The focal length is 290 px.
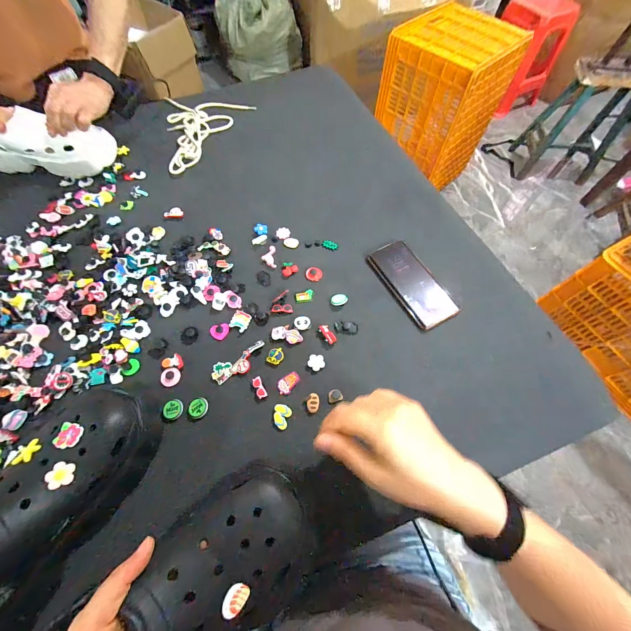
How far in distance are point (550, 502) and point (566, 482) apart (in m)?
0.105

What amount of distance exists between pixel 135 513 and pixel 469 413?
0.441m

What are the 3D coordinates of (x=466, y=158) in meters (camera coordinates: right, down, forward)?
(0.858, -0.890, 1.614)

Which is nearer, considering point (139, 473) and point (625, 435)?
point (139, 473)

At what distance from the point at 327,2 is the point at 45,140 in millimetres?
1672

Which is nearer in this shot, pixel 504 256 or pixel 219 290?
pixel 219 290

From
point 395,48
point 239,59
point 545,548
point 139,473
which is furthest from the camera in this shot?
point 239,59

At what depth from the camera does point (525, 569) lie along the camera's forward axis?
24.8 cm

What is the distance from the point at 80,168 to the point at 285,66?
6.713 ft

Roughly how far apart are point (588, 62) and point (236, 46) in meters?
1.978

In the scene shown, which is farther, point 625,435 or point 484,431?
point 625,435

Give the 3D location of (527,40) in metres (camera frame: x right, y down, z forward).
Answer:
(0.848, -1.101, 1.140)

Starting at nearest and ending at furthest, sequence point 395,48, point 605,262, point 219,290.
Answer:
point 219,290 → point 605,262 → point 395,48

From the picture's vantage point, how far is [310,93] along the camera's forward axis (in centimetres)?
68.2

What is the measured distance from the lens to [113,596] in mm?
211

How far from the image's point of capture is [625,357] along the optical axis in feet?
3.392

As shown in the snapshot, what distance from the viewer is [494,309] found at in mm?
439

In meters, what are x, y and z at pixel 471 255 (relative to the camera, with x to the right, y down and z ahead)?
(0.262, -0.100, 0.479)

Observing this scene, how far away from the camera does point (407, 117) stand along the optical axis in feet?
4.346

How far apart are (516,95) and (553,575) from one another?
106.42 inches

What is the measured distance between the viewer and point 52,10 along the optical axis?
55.7 cm

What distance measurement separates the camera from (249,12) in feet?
5.701

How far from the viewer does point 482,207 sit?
1566 millimetres
